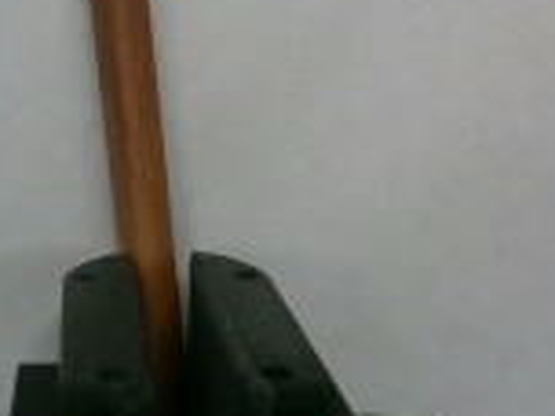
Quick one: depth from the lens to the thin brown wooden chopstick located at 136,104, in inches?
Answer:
About 4.3 inches
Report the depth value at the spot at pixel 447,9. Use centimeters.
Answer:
About 12.5 centimeters
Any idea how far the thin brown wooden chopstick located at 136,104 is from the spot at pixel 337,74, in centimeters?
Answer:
About 3.0 centimeters
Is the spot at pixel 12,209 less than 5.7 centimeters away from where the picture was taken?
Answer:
No
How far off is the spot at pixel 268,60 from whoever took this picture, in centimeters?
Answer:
About 11.7 centimeters
